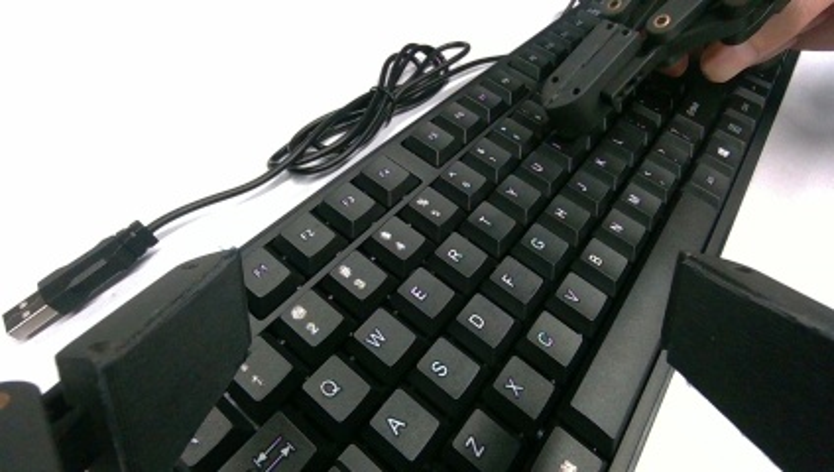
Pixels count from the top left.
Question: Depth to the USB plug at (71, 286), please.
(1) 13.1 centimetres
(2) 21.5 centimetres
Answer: 1

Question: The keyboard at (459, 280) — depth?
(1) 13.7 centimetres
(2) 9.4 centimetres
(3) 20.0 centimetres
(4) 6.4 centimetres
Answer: 1

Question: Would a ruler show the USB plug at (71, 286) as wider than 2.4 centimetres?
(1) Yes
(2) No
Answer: 2

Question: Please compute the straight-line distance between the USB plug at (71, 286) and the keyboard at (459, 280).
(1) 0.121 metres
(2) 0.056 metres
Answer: 1

